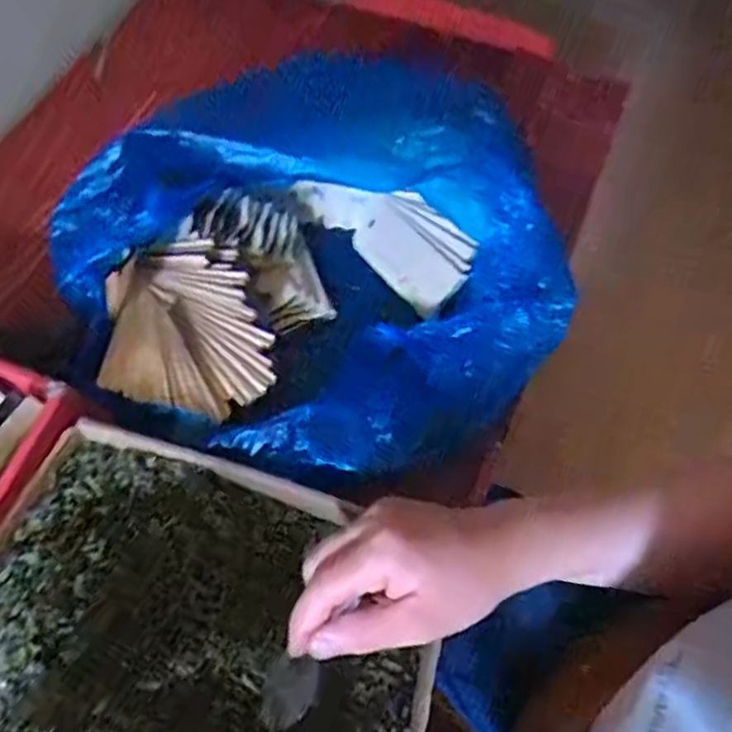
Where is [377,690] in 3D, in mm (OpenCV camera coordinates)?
(7, 195, 395)

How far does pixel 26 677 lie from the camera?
13.08 inches

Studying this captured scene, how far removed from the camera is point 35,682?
332 mm

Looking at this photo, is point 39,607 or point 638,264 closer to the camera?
point 39,607

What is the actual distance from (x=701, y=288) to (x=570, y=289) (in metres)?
0.091

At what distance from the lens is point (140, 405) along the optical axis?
47.0 centimetres

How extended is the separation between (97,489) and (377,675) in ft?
0.720

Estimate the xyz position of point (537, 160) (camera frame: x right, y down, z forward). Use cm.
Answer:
(12.6, -15.0, 48.1)

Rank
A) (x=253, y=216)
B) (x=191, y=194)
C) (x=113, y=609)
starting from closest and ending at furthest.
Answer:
1. (x=113, y=609)
2. (x=191, y=194)
3. (x=253, y=216)

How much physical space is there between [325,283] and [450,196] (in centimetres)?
14.0

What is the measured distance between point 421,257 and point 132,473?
11.83 inches

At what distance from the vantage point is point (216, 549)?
0.425 m

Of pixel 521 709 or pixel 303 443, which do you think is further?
pixel 521 709

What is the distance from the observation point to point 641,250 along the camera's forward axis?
1.358 ft

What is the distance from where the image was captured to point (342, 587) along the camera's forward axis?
0.342 metres

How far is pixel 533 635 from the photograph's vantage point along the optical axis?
59.1 cm

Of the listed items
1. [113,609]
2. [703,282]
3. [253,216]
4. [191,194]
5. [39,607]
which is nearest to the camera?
[39,607]

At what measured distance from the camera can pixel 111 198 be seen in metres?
0.495

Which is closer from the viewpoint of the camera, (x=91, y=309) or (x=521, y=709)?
(x=91, y=309)

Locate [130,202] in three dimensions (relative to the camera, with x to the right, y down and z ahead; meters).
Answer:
(-0.178, -0.124, 0.496)

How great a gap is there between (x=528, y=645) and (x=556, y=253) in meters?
0.349

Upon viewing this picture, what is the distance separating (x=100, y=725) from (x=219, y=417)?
204 millimetres

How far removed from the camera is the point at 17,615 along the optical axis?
13.76 inches
